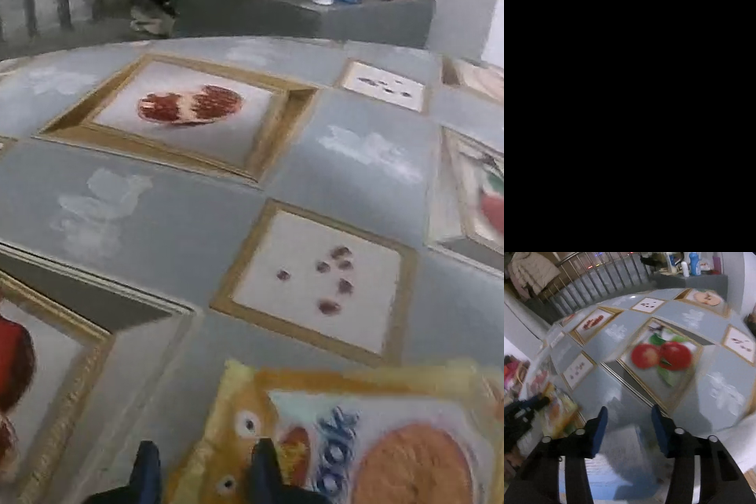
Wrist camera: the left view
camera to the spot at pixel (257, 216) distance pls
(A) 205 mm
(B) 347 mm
(A)
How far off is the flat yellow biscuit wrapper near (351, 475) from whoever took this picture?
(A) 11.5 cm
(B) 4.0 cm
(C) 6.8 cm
(A)
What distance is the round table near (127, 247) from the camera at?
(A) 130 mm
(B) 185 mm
(B)
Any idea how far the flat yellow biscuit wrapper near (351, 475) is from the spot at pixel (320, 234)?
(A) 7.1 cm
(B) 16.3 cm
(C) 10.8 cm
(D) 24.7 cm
(C)
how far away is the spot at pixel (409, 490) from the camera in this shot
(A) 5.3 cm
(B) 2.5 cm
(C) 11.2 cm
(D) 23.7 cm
(C)
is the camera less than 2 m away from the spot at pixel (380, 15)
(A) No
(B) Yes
(B)
